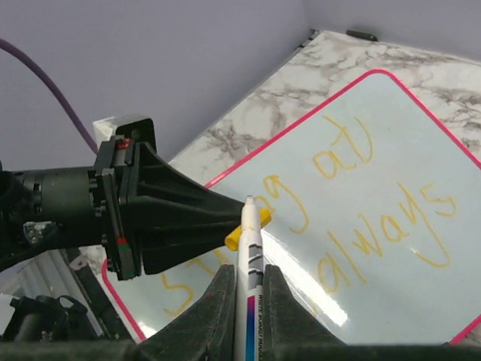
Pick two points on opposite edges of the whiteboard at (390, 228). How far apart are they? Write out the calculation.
Real size ≈ 29.6 cm
Endpoints: (296, 122), (474, 324)
Apparent size = sqrt((474 - 296)^2 + (324 - 122)^2) = 269 px
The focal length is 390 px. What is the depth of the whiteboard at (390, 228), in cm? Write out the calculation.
Distance = focal length * real size / apparent size = 390 * 29.6 / 269 = 42.9 cm
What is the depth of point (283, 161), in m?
0.456
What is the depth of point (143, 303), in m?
0.417
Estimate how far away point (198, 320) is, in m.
0.091
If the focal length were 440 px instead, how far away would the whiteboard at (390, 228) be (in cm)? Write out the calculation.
Distance = focal length * real size / apparent size = 440 * 29.6 / 269 = 48.4 cm
